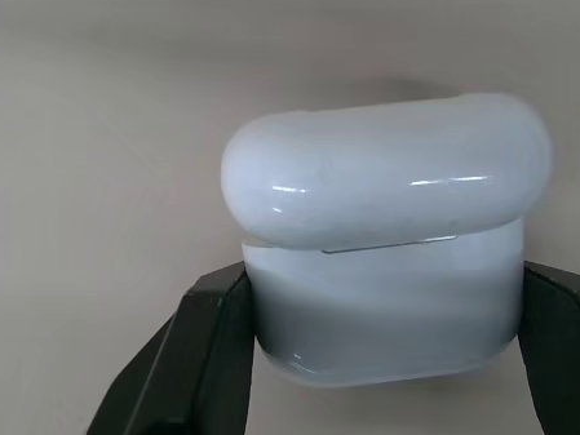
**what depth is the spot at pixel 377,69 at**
The spot at pixel 377,69 is at a depth of 0.100m.

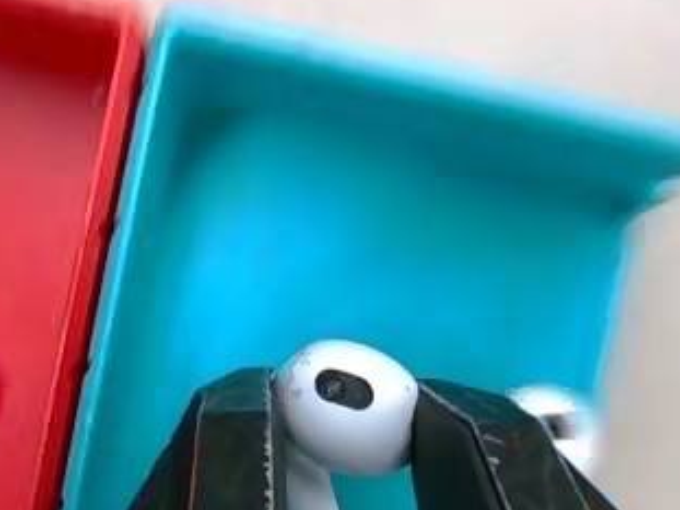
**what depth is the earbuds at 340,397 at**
The earbuds at 340,397 is at a depth of 0.092m.

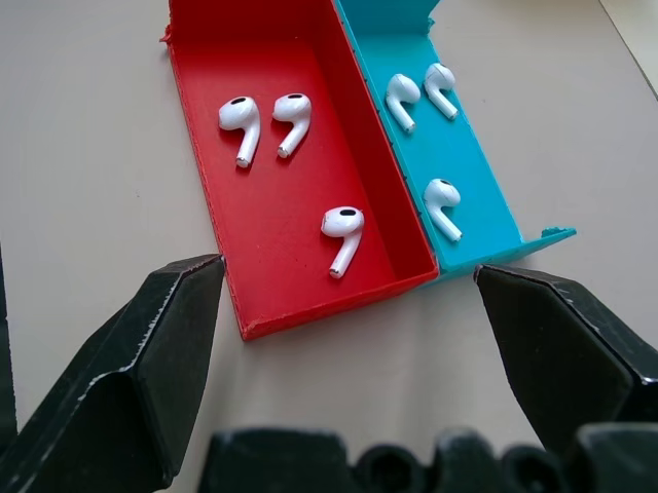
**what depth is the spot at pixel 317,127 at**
The spot at pixel 317,127 is at a depth of 0.191m.

